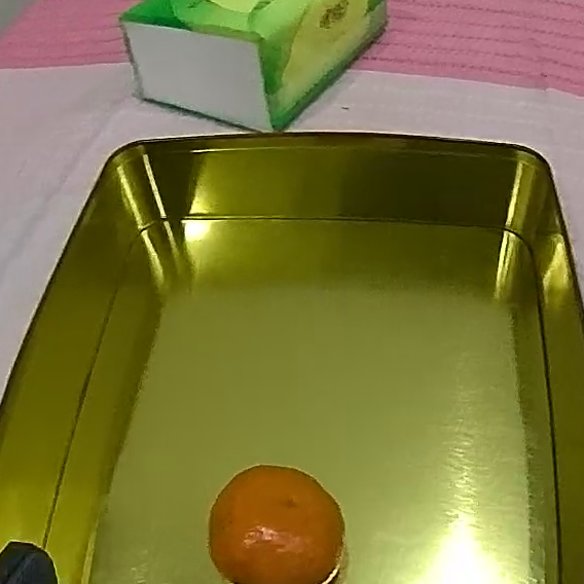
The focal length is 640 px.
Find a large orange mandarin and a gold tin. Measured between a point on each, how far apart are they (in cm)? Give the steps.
Large orange mandarin: at (276, 526), depth ≈ 17.0 cm
Gold tin: at (362, 313), depth ≈ 24.6 cm
Offset in the image plane ≈ 7.1 cm
Depth offset = 24.6 - 17.0 = 7.6 cm
Straight-line distance = √(offset in the image plane² + depth offset²) = √(7.1² + 7.6²) = 10.4 cm
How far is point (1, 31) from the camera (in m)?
0.52
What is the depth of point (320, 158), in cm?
24.2
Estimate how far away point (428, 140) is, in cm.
23.1
